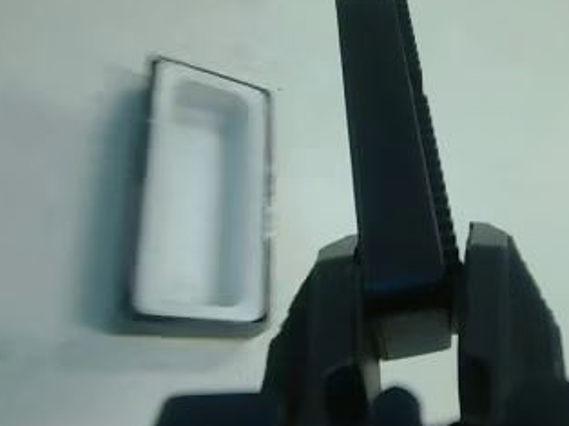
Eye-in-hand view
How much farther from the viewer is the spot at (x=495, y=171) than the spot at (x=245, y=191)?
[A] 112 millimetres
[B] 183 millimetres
[A] 112 millimetres
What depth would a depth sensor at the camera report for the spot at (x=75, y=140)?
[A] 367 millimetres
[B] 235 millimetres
[B] 235 millimetres
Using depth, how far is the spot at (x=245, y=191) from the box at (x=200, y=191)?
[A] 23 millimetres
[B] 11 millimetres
[A] 23 millimetres
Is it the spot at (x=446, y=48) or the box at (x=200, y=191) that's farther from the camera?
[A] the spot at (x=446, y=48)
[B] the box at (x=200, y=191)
[A] the spot at (x=446, y=48)
